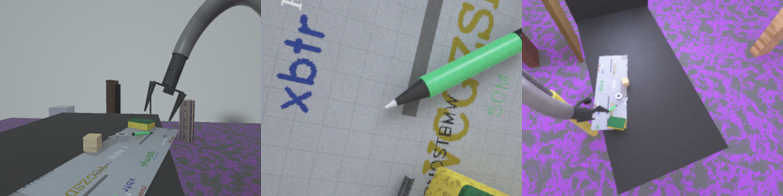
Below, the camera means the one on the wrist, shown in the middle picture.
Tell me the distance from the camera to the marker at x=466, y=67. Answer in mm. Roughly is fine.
160 millimeters.

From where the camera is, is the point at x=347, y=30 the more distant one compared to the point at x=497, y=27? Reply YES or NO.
NO.

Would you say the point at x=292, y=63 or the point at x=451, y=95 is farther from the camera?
The point at x=451, y=95.

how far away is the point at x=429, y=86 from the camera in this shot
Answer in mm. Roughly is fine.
155 millimeters.

